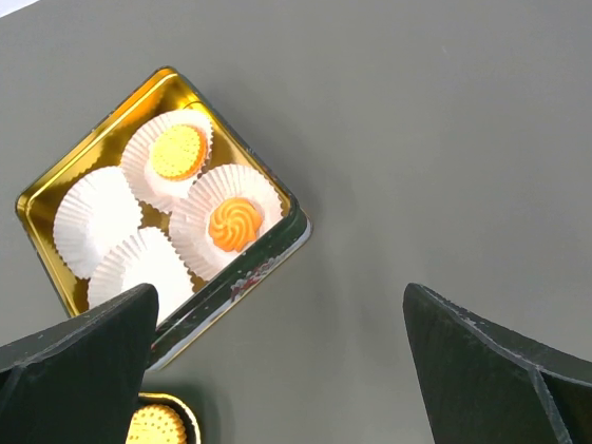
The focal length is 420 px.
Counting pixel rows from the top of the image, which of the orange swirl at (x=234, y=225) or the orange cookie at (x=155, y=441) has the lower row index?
The orange swirl.
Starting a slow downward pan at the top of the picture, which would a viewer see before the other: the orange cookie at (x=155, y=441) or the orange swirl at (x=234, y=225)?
The orange swirl.
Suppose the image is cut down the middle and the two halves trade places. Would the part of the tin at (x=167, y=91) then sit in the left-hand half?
No.
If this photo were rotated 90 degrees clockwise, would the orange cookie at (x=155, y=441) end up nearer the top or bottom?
Top.
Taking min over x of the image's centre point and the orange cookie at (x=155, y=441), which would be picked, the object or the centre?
The object.
